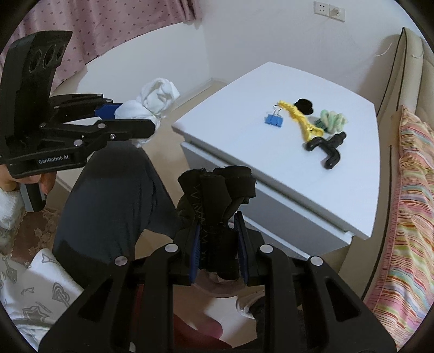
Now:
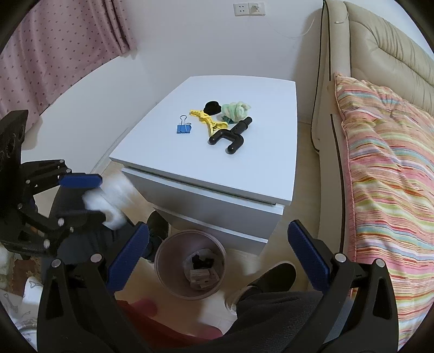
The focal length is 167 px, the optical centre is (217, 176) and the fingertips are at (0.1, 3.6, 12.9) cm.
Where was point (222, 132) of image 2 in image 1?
[320, 141]
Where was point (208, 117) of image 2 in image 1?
[303, 117]
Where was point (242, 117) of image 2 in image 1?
[339, 130]
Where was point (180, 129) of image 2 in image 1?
[271, 119]
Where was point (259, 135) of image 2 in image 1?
[350, 154]
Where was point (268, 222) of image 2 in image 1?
[328, 244]
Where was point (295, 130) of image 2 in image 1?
[378, 159]
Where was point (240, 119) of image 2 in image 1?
[337, 132]
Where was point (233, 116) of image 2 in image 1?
[331, 126]
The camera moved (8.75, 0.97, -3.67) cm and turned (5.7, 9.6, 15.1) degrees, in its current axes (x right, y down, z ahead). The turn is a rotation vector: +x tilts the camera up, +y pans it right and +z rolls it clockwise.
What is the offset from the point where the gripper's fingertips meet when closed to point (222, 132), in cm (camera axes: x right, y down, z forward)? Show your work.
Same point in image 1: (320, 141)
Lens distortion: too large to triangulate
Depth ≈ 26.6 cm
Right of the camera = (x - centre x) · depth / focal length = (222 - 217) · 26.6 / 167 = 0.8 cm
Down from the camera = (y - centre y) · depth / focal length = (132 - 176) · 26.6 / 167 = -7.0 cm
Offset = (right, down, depth) - fingertips = (0.8, -7.0, 26.6) - (0.1, 3.6, 12.9) = (0.7, -10.6, 13.7) cm
Between the fingers? no
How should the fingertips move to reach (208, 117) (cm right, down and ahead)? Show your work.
Same point in image 1: (303, 117)
Lens distortion: too large to triangulate
Depth ≈ 29.9 cm
Right of the camera ≈ -1.6 cm
Down from the camera ≈ -10.9 cm
Offset = (right, down, depth) - fingertips = (-1.6, -10.9, 29.9) - (0.1, 3.6, 12.9) = (-1.7, -14.5, 17.0) cm
Between the fingers? no
